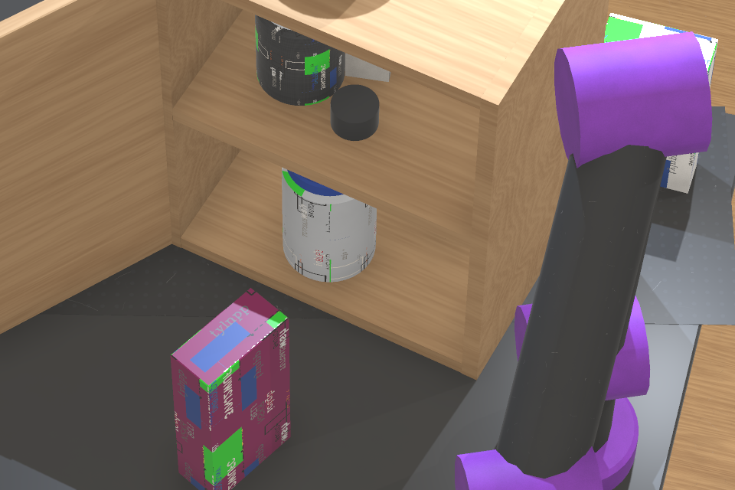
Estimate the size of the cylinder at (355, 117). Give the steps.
Actual size: about 4.7 cm
Opposite edges: (355, 84), (355, 140)
Size in the image = 140 - 84 = 56 px
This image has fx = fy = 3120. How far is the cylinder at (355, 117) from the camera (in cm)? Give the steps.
Distance from the camera = focal length * actual size / size in the image = 3120 * 4.7 / 56 = 261.9 cm
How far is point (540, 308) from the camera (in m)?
2.192
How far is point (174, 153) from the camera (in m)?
2.652
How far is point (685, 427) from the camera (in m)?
3.651
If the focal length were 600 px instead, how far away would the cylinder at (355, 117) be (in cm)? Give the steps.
Distance from the camera = focal length * actual size / size in the image = 600 * 4.7 / 56 = 50.4 cm
